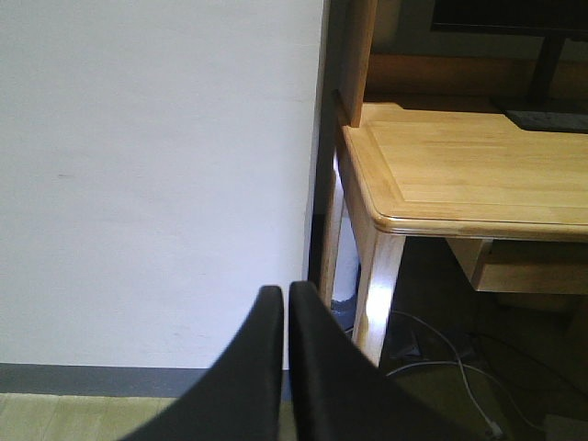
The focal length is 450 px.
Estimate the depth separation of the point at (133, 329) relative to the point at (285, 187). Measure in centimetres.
17.9
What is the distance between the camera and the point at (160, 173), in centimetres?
82.7
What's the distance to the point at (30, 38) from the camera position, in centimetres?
70.8
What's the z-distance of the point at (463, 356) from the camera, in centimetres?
130.2
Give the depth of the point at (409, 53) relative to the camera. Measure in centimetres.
96.8
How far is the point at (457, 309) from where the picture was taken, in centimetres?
146.7
